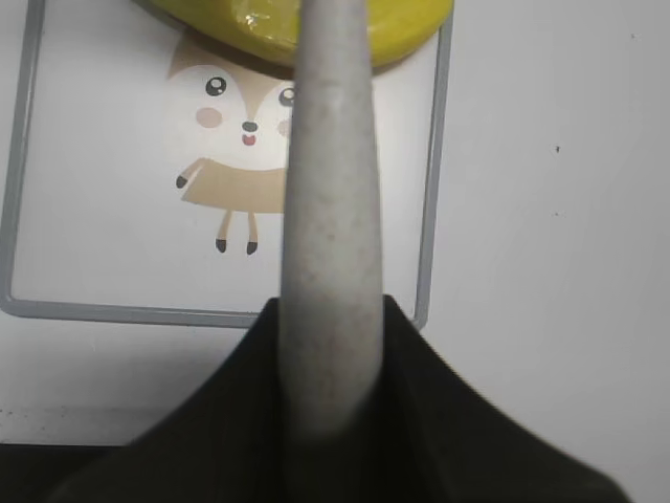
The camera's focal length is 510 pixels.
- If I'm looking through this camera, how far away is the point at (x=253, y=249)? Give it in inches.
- ~10.8 in.
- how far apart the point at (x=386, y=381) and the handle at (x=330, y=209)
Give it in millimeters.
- ~32 mm.
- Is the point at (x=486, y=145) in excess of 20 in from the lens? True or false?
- False.
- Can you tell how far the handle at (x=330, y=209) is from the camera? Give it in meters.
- ~0.087 m.
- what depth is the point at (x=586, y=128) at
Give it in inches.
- ~12.3 in.
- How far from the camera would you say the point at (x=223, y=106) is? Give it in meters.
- ~0.273 m.
